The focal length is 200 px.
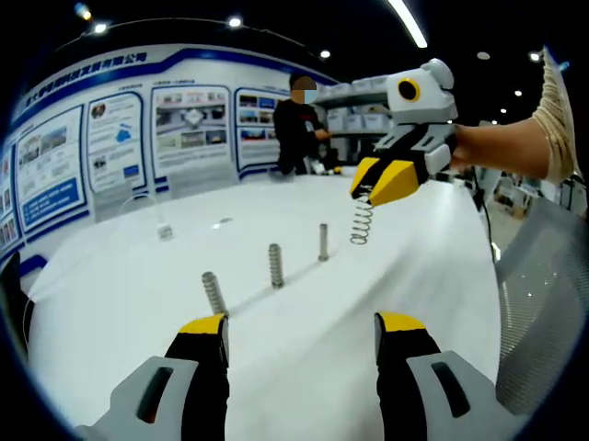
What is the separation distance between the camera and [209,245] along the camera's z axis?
358 millimetres

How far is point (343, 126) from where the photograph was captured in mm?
2553

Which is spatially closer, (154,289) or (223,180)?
(154,289)

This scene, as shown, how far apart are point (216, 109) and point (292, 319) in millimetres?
2356

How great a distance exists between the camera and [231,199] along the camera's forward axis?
0.748 meters

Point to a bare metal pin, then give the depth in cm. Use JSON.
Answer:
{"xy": [322, 241], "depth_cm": 28.8}

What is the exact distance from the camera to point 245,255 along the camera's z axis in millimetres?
321

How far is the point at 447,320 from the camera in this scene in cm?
15.1

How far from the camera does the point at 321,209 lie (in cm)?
55.7

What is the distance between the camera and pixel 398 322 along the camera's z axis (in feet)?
0.268

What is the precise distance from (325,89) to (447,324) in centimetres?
325.9

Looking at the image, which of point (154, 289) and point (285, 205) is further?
point (285, 205)

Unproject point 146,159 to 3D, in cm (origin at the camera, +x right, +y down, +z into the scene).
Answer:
(-152.9, -66.8, 145.8)

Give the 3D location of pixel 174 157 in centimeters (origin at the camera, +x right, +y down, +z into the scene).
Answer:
(-130.0, -71.5, 167.3)

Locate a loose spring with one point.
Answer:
[361,221]

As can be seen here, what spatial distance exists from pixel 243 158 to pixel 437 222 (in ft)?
7.398

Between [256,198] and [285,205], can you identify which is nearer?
[285,205]

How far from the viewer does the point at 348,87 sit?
2.223 m

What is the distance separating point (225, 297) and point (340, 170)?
50.45 inches
